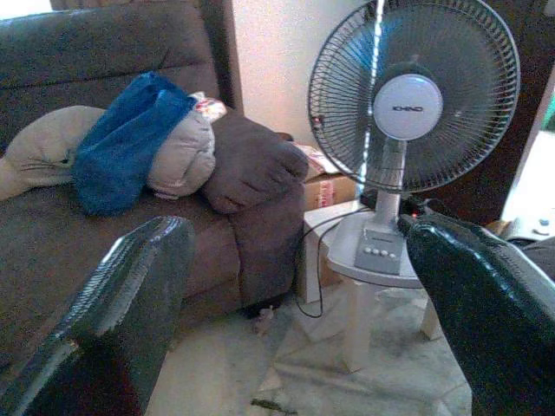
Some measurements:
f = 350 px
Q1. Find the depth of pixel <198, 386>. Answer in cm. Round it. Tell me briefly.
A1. In camera coordinates, pixel <198, 386> has a depth of 97 centimetres.

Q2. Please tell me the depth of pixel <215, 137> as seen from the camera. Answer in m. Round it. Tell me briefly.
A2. Along the camera's viewing axis, pixel <215, 137> is 1.04 metres out.

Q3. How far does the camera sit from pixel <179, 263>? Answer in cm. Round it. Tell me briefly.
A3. From where the picture was taken, pixel <179, 263> is about 9 centimetres away.

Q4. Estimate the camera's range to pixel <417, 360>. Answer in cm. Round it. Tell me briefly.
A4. From the viewpoint of this photo, pixel <417, 360> is 101 centimetres away.

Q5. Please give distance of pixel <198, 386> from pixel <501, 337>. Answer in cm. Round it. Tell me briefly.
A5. Pixel <501, 337> lies at a distance from pixel <198, 386> of about 105 centimetres.

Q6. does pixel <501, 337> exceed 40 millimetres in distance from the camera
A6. Yes

